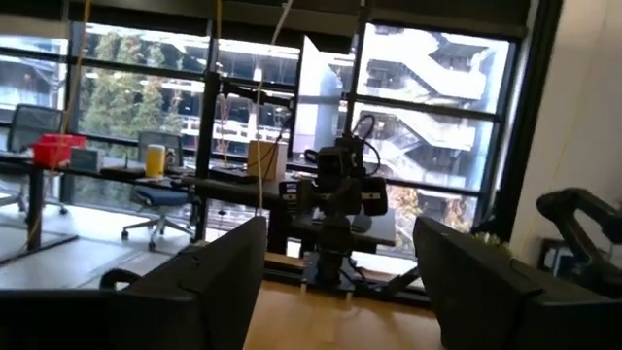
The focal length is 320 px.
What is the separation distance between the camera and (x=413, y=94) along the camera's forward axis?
333.6 centimetres

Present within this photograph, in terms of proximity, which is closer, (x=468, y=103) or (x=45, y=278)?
(x=45, y=278)

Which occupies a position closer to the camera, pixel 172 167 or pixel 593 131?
pixel 172 167

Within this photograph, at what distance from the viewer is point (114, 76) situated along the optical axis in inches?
133.96

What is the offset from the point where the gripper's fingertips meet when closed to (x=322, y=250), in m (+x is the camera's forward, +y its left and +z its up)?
(0.630, -0.009, -0.151)

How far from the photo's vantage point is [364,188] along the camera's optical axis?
548 mm

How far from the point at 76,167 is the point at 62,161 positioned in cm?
13.8

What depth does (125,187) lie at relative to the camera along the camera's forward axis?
334.6 cm

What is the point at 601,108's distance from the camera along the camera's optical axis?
278.4 centimetres

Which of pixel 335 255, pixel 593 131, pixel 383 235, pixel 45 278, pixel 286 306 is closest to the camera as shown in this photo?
pixel 286 306

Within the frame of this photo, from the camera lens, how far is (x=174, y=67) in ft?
11.023

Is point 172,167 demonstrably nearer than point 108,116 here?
Yes

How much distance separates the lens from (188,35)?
328.5cm

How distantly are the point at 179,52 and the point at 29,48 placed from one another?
160.3 cm

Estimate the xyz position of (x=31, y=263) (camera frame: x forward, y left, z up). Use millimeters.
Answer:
(2249, 2041, -620)

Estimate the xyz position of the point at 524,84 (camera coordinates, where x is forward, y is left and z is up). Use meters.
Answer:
(0.659, -0.445, 0.199)

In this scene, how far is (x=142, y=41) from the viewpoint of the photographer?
10.970 ft

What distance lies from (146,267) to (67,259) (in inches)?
23.06

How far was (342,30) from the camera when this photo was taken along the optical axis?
3.138m

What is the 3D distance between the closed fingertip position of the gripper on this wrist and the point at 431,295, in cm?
3.4

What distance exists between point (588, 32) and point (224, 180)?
11.056 feet

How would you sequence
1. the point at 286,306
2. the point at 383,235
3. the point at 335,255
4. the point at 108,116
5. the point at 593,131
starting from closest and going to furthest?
1. the point at 286,306
2. the point at 335,255
3. the point at 383,235
4. the point at 593,131
5. the point at 108,116

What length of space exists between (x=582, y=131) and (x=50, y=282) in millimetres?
4401

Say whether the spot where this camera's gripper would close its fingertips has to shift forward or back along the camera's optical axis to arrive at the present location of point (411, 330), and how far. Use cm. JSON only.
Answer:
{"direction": "forward", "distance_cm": 52.6}

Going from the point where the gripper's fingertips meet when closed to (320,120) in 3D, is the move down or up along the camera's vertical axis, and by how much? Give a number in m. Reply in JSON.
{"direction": "up", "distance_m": 0.238}

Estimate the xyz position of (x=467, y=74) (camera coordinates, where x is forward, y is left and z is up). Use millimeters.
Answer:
(3253, -1603, 1080)

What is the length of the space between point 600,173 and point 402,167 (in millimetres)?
1767
